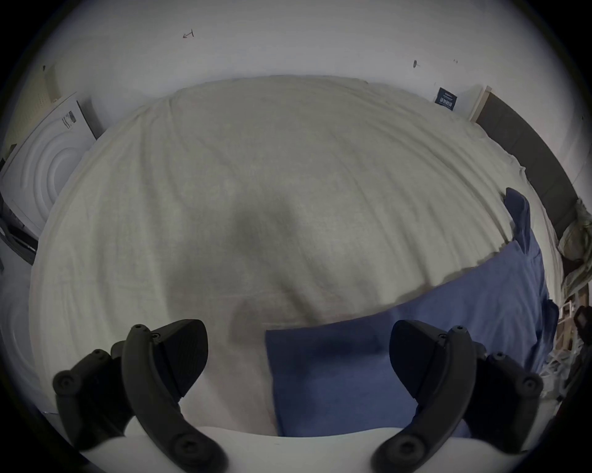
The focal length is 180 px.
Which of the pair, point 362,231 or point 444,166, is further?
point 444,166

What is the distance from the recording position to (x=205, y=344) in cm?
7.8

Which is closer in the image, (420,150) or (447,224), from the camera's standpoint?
(447,224)

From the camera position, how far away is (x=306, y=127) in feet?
0.716

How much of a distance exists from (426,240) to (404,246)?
0.102 feet

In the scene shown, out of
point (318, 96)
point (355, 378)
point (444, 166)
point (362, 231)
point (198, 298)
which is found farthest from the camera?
point (318, 96)

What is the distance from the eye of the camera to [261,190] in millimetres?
157

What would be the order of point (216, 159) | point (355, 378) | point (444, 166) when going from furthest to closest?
point (444, 166), point (216, 159), point (355, 378)

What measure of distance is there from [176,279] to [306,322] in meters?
0.103

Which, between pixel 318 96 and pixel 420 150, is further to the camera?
pixel 318 96

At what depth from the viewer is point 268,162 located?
0.579 ft

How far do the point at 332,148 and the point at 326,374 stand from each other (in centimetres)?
22.4

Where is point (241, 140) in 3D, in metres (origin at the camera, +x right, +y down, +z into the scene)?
(-0.072, -0.126, 0.199)

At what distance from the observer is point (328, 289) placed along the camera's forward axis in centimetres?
11.8

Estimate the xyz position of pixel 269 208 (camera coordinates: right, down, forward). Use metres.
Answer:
(-0.023, -0.025, 0.148)

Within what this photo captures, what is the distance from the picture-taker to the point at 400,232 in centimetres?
14.3

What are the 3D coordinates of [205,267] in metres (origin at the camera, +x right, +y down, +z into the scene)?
(-0.069, 0.023, 0.120)

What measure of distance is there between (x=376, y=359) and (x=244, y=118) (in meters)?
0.343

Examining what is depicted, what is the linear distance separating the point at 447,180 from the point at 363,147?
0.463 feet

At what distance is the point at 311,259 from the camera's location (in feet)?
0.419

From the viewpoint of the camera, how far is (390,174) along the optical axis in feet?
0.587

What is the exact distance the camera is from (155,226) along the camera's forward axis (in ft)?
0.441
